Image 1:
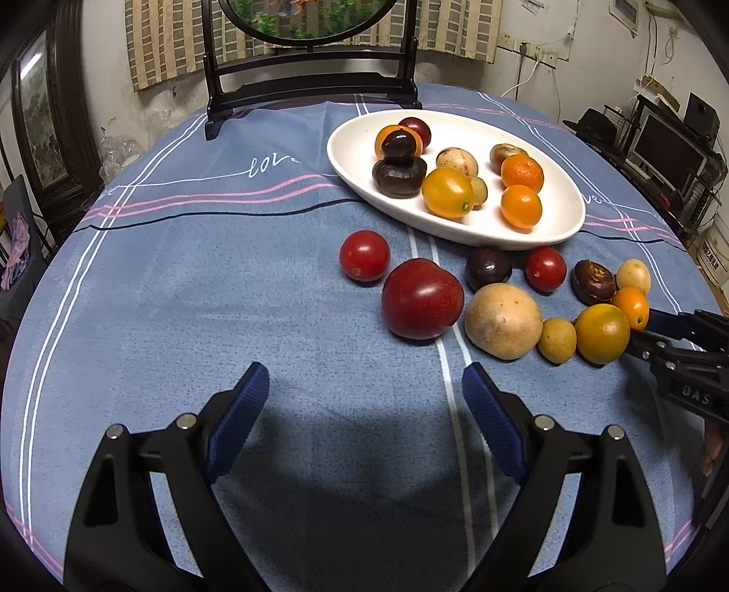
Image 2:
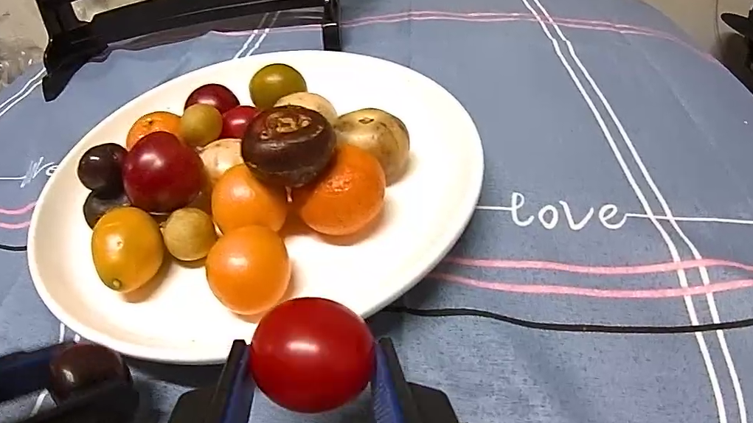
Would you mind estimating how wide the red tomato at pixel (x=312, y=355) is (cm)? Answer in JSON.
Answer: {"value_cm": 3.2}
